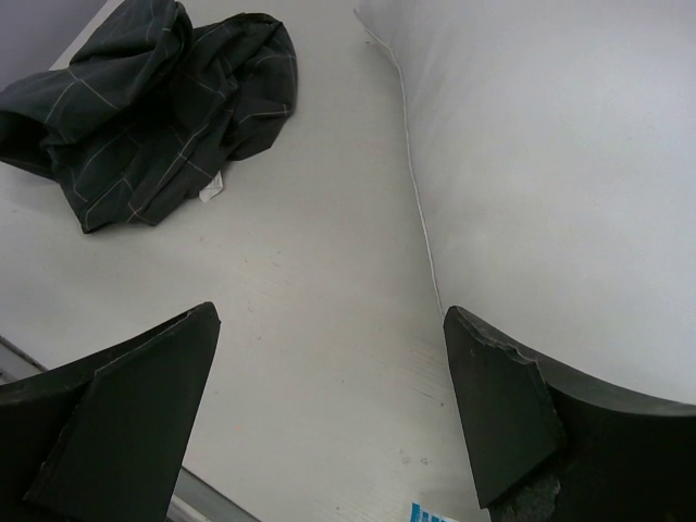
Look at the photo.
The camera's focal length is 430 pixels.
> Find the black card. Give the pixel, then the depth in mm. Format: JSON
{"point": null, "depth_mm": null}
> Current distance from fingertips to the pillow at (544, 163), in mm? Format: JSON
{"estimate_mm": 150}
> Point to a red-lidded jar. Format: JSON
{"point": null}
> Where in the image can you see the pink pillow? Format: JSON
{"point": null}
